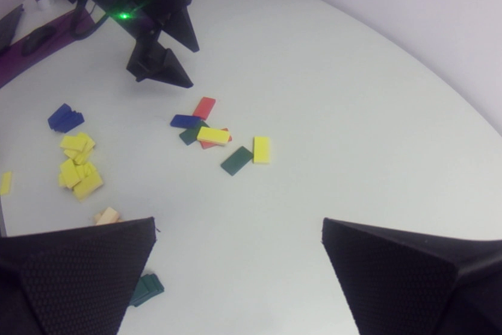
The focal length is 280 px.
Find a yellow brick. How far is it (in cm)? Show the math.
Location: (211, 135)
Edge pixels: (198, 133), (228, 139)
Span in pixels = √((228 - 198)² + (139 - 133)²) = 31 px
True span ≈ 4.3 cm
Distance = focal length · true span / span in pixels = 280 · 4.3 / 31 = 38.8 cm
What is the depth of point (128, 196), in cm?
33.4
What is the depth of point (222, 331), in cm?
24.8
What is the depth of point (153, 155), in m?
0.371
